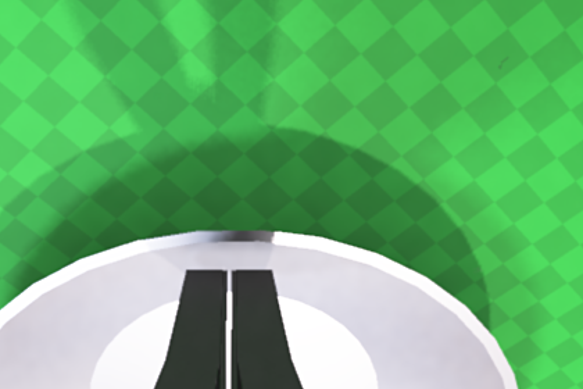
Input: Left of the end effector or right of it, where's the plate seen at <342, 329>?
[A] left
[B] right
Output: B
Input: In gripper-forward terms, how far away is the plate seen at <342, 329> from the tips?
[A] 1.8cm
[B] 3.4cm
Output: A
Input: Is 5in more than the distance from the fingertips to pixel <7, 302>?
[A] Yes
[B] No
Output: A
